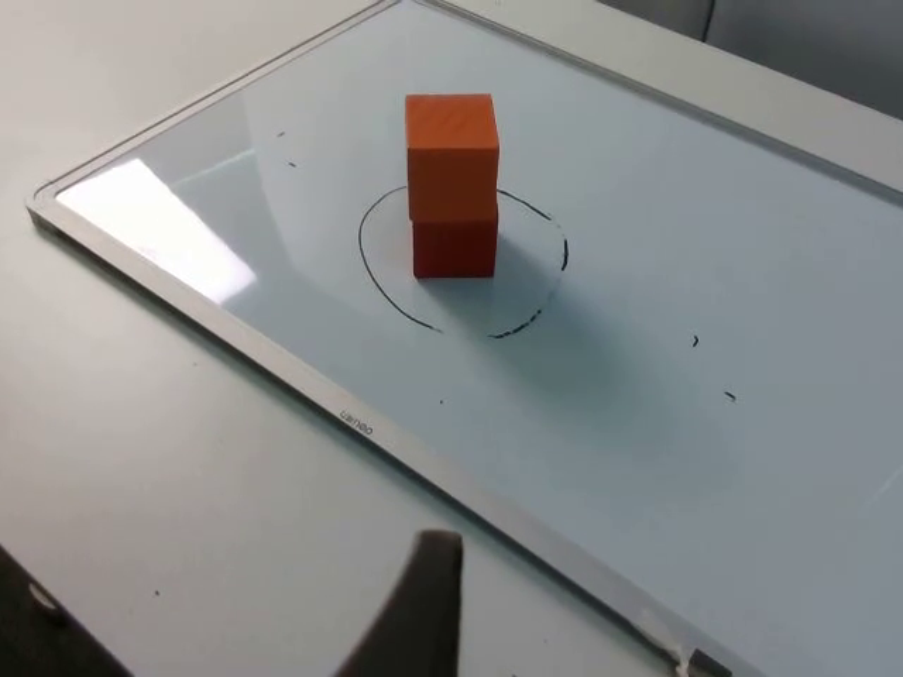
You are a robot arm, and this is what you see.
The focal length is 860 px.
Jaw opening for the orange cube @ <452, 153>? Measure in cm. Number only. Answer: 4.8
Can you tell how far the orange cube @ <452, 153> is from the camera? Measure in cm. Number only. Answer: 45.6
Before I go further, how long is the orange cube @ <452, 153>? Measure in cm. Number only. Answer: 7.0
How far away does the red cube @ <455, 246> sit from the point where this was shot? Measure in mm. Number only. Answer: 509
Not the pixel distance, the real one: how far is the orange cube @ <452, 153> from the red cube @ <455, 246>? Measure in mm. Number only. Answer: 68
